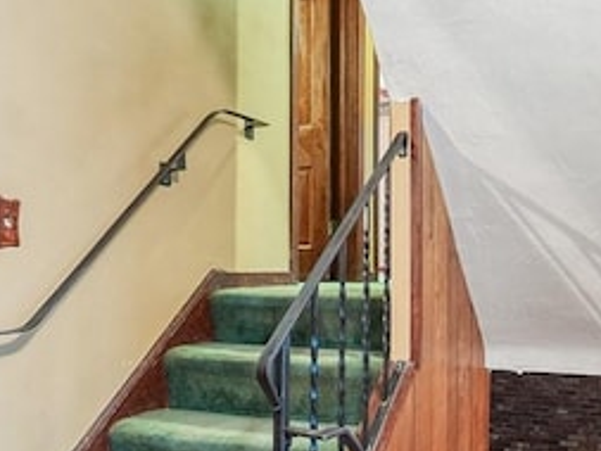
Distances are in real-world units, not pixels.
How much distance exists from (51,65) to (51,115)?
0.15 m

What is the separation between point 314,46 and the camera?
435 centimetres

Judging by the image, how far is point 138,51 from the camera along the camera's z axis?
2.62 metres

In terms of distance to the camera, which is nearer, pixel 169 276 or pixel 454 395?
pixel 454 395

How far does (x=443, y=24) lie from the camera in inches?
68.4

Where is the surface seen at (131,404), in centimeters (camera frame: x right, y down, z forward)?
(-55, 62, 246)

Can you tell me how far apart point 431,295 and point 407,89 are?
24.8 inches

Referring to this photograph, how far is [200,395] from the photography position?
2.54 m

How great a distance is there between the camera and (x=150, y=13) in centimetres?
268

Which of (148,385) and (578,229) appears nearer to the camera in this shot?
(578,229)

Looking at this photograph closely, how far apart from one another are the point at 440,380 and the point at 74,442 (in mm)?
1177

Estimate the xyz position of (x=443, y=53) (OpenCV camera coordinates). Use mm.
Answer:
(390, -460, 1793)

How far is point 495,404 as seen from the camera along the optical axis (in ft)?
22.5

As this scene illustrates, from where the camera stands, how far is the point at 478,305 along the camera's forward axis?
2420mm

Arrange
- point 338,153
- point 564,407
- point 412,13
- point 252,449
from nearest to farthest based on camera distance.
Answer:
point 412,13
point 252,449
point 338,153
point 564,407

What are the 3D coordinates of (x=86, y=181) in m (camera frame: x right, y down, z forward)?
(-0.66, -0.14, 2.39)

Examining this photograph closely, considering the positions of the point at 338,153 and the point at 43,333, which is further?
the point at 338,153

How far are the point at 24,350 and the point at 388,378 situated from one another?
106 centimetres

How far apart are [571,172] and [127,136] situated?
5.07 feet

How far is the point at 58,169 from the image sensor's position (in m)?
2.29

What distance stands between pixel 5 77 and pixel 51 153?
25 centimetres

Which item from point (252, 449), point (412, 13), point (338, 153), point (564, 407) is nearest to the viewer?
point (412, 13)

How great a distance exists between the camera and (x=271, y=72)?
11.2ft
